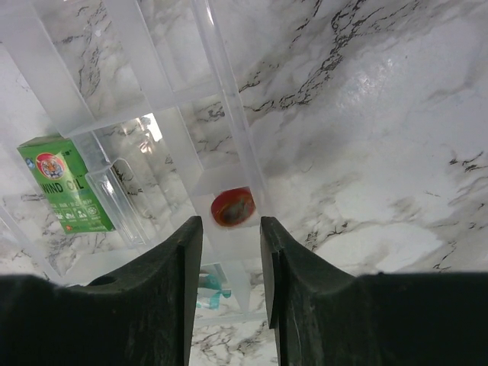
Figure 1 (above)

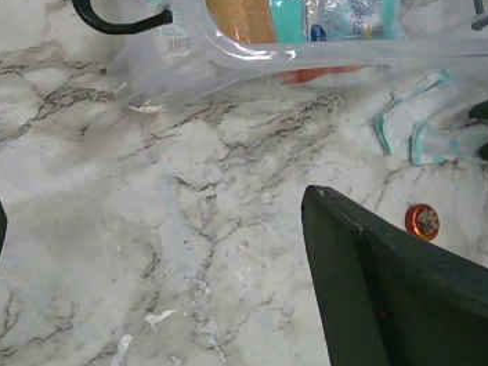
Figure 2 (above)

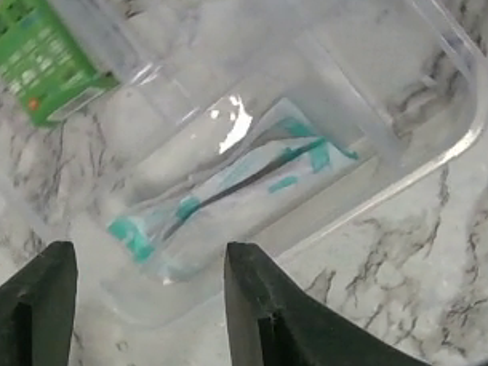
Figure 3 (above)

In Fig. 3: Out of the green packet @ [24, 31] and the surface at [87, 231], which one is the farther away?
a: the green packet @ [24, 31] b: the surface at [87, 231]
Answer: b
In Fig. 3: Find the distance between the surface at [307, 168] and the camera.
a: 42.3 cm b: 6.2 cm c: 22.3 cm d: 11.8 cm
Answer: c
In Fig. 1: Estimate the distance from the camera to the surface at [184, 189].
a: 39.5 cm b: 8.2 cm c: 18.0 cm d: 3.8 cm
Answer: c
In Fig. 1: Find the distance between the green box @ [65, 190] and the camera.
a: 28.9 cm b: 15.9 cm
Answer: b
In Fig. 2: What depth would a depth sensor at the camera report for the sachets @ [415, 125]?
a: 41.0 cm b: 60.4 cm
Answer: a
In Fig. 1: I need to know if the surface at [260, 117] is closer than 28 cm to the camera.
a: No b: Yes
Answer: b
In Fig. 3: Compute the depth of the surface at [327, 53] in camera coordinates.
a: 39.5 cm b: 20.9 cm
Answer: b
